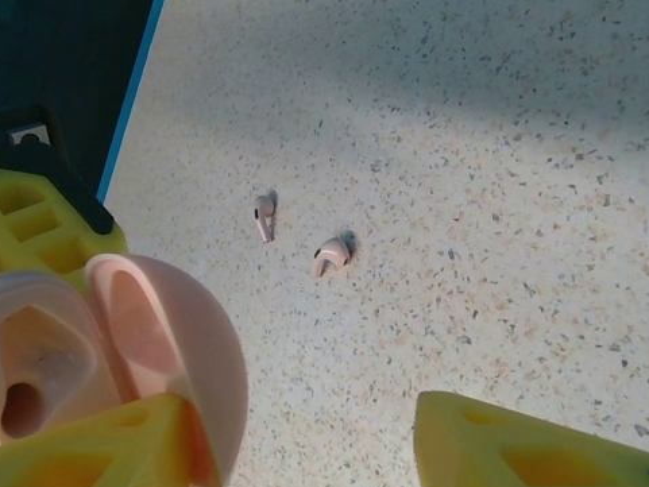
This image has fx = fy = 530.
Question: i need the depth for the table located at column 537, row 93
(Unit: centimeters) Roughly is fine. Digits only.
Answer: 22

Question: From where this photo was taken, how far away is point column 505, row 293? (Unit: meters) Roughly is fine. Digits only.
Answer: 0.22

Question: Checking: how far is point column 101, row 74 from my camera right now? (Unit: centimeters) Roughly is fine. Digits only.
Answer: 68

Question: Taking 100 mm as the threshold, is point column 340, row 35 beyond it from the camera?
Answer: yes

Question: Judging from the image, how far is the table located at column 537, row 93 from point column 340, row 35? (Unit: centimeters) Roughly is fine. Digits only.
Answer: 15

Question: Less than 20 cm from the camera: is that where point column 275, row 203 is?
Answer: no

